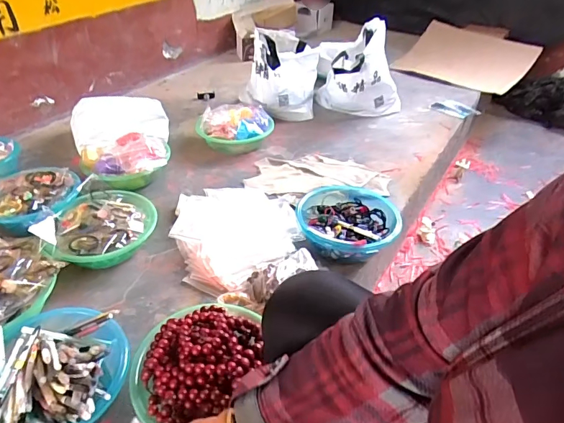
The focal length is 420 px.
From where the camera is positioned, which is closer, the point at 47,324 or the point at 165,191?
the point at 47,324

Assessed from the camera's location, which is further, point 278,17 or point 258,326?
point 278,17

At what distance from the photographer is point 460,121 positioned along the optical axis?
1.542 meters

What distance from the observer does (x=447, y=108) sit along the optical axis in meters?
1.602

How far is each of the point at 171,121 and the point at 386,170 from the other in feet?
2.500

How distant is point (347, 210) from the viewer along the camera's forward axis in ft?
3.309

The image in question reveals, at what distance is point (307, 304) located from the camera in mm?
493

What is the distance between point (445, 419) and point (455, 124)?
1406mm

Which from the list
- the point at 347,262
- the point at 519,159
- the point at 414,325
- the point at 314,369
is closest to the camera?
the point at 414,325

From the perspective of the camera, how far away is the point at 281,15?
83.26 inches

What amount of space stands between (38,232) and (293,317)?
24.28 inches

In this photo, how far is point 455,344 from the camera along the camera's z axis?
289 mm

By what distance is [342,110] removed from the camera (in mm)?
1536

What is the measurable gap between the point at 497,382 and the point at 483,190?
1.428 meters

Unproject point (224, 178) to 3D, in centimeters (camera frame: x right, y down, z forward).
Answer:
(-16.3, -9.3, 117.6)

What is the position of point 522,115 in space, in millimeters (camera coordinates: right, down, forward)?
(1114, -448, 2058)

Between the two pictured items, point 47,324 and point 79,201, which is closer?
point 47,324

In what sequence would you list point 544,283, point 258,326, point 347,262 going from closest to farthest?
point 544,283 < point 258,326 < point 347,262

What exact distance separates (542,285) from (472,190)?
140.5 cm

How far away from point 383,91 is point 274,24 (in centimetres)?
90.8

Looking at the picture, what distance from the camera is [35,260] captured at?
0.781 meters

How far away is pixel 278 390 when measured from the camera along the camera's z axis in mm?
388

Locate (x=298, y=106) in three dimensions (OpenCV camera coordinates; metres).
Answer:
(0.057, -0.370, 1.480)
